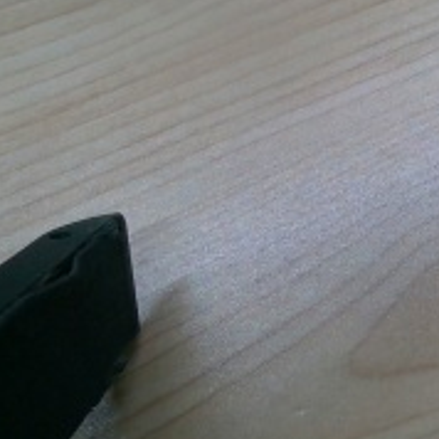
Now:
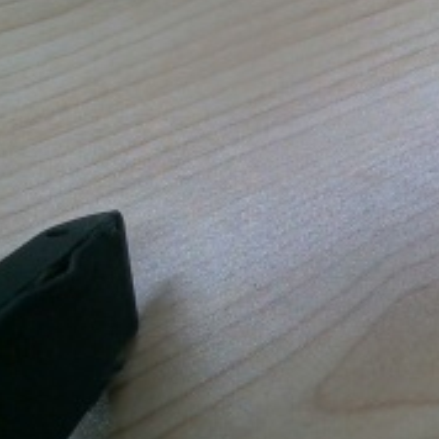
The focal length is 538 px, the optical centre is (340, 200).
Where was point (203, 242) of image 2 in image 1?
[234, 219]
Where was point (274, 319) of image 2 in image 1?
[306, 290]
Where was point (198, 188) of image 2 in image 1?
[227, 168]
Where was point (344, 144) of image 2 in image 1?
[366, 123]
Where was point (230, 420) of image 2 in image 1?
[267, 386]
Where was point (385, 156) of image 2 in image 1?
[407, 134]
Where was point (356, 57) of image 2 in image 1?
[375, 41]
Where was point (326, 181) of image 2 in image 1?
[351, 159]
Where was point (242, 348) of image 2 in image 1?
[276, 318]
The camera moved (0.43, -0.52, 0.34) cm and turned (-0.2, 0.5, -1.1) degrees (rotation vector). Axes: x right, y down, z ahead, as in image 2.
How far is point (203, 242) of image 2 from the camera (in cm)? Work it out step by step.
Match in image 1: (234, 219)
Lens distortion: small
Corrected for the turn = (234, 219) rotated by (0.2, -0.5, 1.1) degrees = (229, 215)
Shift in y = 215 - 242 = -27 px
Pixels from centre = 215 - 200 = 15 px
Depth = (focal length * move down - pixels from centre * move ahead) / shift = (538 * (-0.52) - 15 * 0.34) / (-27) = (-279.76 - 5.1) / (-27) = -284.86 / (-27) = 10.6 cm
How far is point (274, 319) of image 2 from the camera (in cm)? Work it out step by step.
Match in image 1: (306, 290)
Lens distortion: small
Corrected for the turn = (306, 290) rotated by (0.2, -0.5, 1.1) degrees = (300, 287)
Shift in y = 287 - 319 = -32 px
Pixels from centre = 287 - 200 = 87 px
Depth = (focal length * move down - pixels from centre * move ahead) / shift = (538 * (-0.52) - 87 * 0.34) / (-32) = (-279.76 - 29.58) / (-32) = -309.34 / (-32) = 9.7 cm
